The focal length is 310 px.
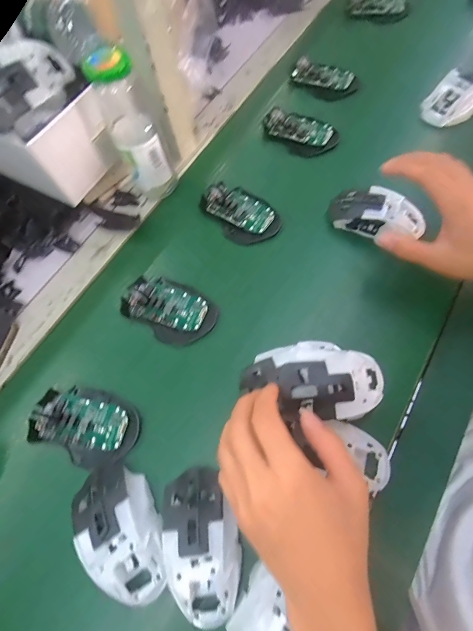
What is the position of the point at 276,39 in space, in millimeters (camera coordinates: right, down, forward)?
(74, -506, 585)

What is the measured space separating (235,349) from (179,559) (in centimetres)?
26.2

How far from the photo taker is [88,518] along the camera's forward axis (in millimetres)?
273

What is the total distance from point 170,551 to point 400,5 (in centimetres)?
88.5

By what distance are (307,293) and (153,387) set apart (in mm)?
249

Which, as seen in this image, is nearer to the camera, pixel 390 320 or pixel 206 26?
pixel 390 320

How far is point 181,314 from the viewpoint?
37.2cm

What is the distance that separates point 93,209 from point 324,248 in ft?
1.09

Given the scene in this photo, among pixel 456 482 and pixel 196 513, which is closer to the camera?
pixel 196 513

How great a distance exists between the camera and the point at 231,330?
18.46 inches

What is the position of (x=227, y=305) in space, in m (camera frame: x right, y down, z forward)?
(-0.014, -0.014, 0.473)

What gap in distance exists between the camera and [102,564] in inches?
10.19

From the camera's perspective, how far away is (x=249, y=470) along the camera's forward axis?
0.20m

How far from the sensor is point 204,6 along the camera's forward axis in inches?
17.18

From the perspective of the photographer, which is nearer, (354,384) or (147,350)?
(354,384)

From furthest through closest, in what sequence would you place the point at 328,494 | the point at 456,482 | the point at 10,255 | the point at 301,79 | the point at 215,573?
the point at 301,79 → the point at 10,255 → the point at 456,482 → the point at 215,573 → the point at 328,494

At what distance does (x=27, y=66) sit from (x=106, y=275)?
23.2 centimetres

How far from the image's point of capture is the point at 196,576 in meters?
0.25

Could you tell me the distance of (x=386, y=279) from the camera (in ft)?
1.29

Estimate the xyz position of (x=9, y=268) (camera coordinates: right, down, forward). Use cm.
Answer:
(-30.7, -6.4, 42.9)

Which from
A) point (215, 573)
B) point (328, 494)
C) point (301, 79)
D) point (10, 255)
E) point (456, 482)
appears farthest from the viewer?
point (301, 79)

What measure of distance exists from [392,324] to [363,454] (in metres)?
0.19

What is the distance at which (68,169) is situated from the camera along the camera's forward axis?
0.37 metres
